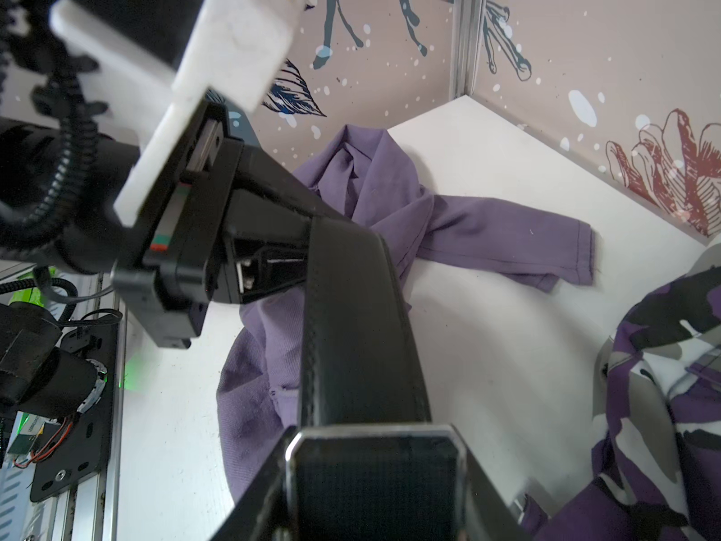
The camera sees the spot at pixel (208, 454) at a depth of 326 mm.
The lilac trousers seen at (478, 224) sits 414 mm from the camera.
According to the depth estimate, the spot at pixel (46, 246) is 124 mm from the camera.
